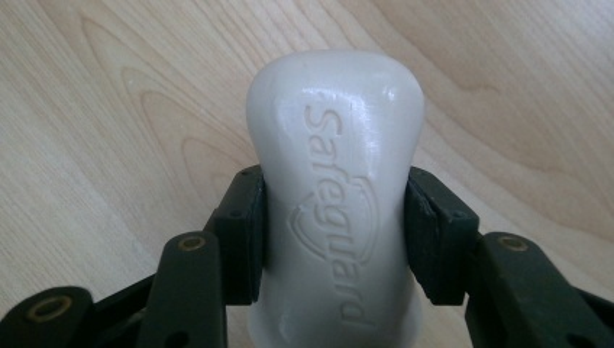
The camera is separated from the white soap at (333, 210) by 6.8 cm.
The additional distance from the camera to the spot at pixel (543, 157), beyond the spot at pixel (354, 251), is 8.1 cm.
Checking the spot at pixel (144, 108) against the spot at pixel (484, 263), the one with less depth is the spot at pixel (484, 263).
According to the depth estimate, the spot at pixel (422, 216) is 7.4 cm from the camera.
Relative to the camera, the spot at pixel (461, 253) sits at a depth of 6.8 cm.
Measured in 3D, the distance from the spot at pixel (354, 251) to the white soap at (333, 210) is 1.0 cm.
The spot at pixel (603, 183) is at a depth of 15.0 cm.
